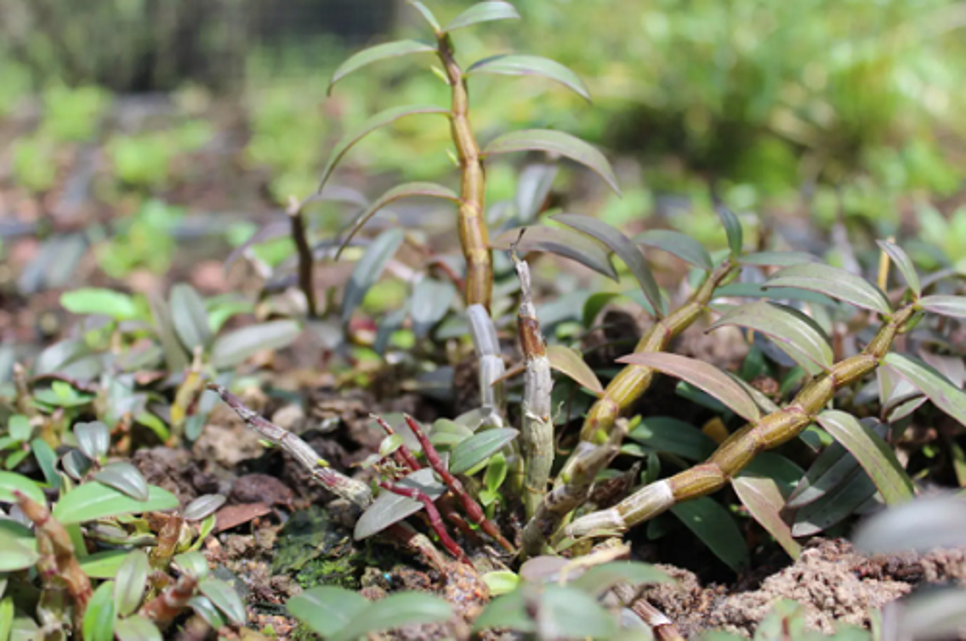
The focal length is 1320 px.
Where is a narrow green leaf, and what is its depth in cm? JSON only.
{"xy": [700, 379], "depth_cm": 32.9}
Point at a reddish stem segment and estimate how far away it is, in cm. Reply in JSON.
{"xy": [458, 487], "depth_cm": 33.3}
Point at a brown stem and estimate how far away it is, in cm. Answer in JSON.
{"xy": [468, 186], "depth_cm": 37.5}
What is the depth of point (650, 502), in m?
0.328
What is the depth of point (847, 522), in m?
0.357
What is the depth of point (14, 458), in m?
0.378
